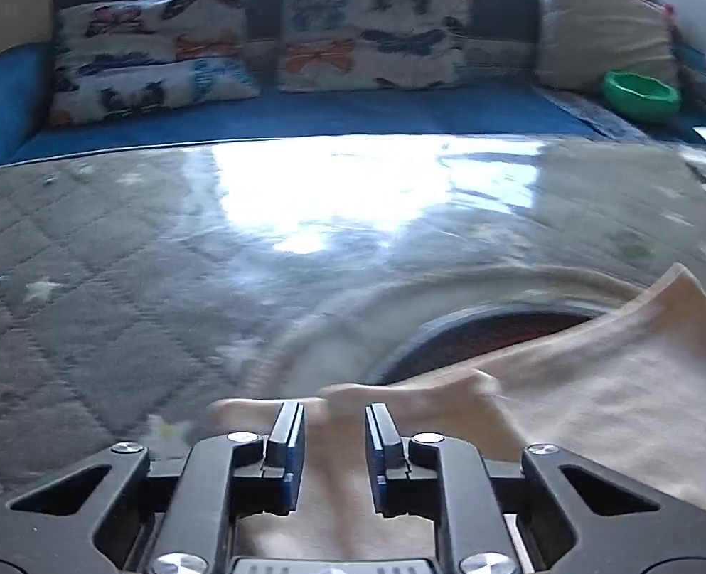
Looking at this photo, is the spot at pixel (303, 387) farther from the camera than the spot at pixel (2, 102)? Nope.
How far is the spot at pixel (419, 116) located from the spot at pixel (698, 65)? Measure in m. 1.2 m.
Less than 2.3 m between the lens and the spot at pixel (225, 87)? Yep.
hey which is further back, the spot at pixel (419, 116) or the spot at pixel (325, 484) The spot at pixel (419, 116).
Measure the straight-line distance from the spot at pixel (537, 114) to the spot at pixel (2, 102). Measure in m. 1.5 m.
